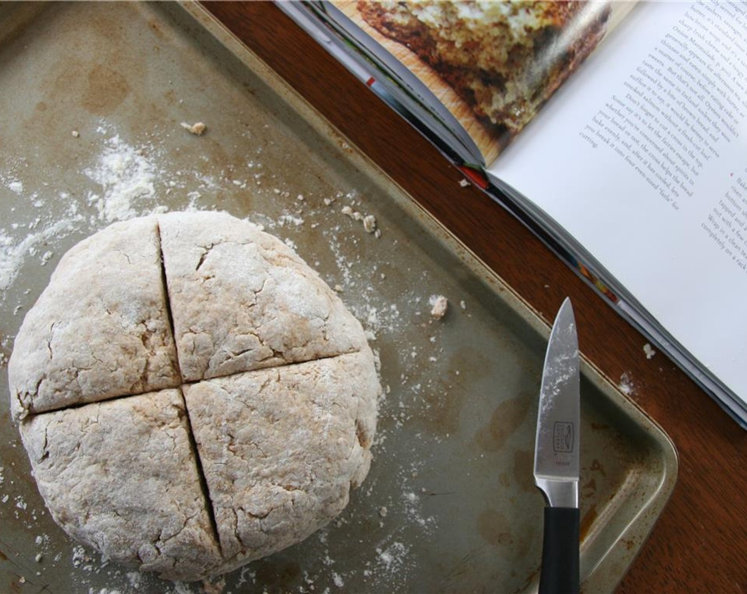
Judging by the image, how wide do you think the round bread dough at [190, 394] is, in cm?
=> 18.0 cm
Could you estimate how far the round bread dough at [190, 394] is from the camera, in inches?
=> 17.4 in
